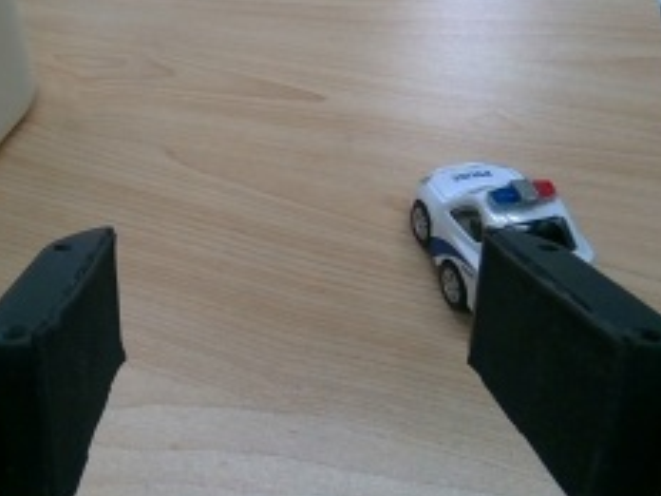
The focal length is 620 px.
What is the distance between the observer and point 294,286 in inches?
8.47

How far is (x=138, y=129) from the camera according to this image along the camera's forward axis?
25.7 centimetres

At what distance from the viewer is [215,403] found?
0.611 ft

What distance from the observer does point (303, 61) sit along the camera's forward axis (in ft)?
0.964

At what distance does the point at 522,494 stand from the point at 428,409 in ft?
0.108

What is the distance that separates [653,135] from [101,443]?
24.9 cm

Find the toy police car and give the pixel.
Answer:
(494, 226)

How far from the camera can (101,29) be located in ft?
0.985

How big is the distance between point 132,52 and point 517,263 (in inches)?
9.92

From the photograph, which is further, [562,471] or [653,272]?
[653,272]

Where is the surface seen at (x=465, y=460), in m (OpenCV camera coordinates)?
(0.038, 0.060, 0.184)

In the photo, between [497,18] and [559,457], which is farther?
[497,18]

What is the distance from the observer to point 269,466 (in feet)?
0.580

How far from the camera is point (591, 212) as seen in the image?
24.8 centimetres

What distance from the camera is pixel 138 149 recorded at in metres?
0.249

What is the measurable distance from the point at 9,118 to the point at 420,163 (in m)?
0.170

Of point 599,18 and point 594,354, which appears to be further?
point 599,18

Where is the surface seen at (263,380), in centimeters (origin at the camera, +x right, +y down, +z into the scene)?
(-2.1, 4.1, 19.3)
